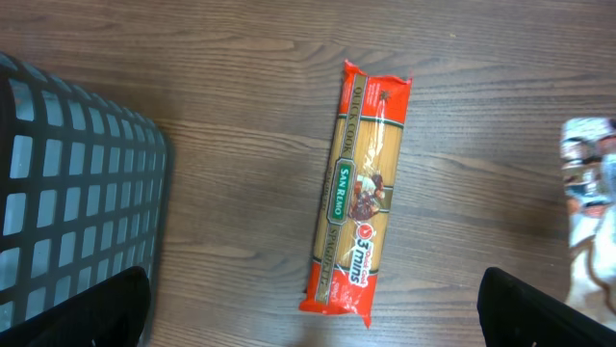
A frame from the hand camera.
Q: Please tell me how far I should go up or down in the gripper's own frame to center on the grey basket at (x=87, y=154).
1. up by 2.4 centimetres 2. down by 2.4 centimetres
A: 2. down by 2.4 centimetres
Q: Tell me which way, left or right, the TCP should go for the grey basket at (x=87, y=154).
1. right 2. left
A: 2. left
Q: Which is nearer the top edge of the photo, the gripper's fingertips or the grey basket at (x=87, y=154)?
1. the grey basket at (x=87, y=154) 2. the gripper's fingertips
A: 1. the grey basket at (x=87, y=154)
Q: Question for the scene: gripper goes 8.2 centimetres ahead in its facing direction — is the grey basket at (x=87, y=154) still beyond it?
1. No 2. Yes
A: 2. Yes
